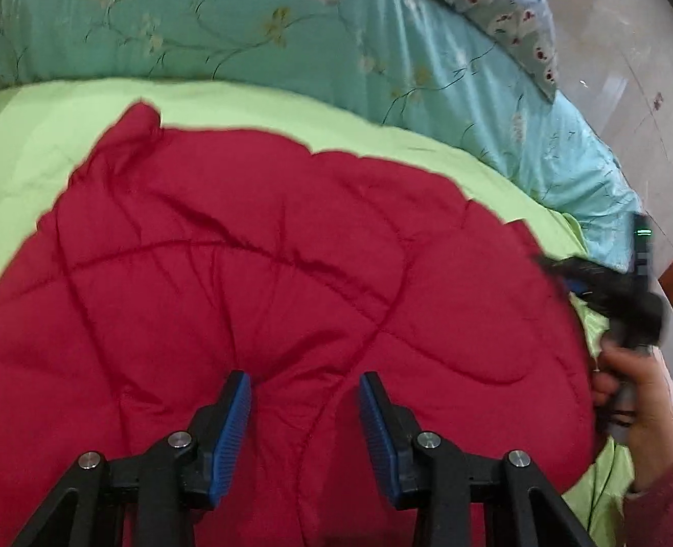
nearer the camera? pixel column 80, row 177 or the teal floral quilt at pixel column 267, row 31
Pixel column 80, row 177 is nearer the lens.
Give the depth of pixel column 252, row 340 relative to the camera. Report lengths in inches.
Roughly 4.9 inches from the viewpoint.
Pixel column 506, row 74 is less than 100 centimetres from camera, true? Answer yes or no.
Yes
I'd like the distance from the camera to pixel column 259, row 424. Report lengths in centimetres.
It's roughly 10.8 centimetres from the lens.
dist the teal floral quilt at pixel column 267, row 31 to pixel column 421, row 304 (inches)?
Roughly 17.4 inches in a straight line.
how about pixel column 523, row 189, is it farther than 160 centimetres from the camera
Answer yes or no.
No
